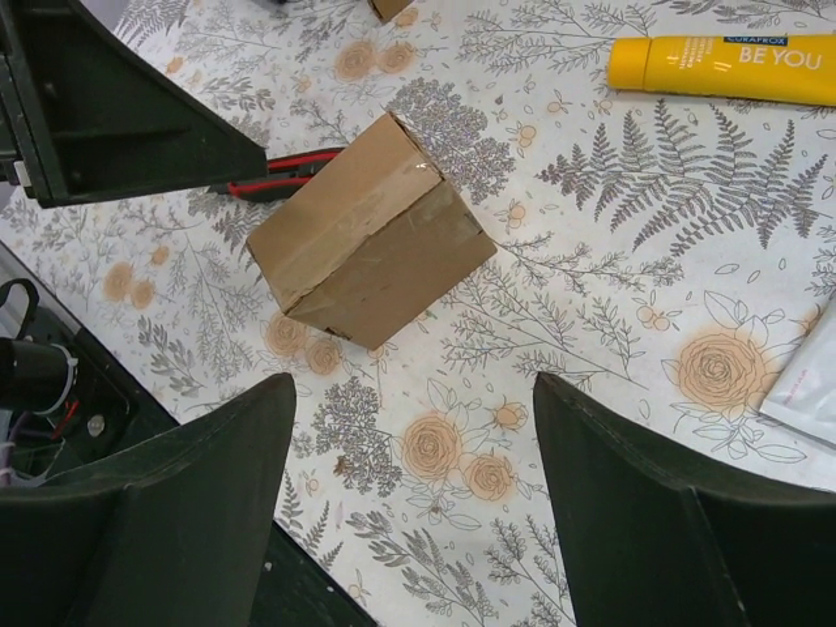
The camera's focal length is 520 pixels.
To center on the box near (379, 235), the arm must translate left.
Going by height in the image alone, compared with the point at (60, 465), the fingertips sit higher.
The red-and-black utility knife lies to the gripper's left.
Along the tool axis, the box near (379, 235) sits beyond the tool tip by 12 cm.
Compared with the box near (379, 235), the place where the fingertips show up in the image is lower.
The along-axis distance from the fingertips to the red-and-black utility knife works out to 27 cm.
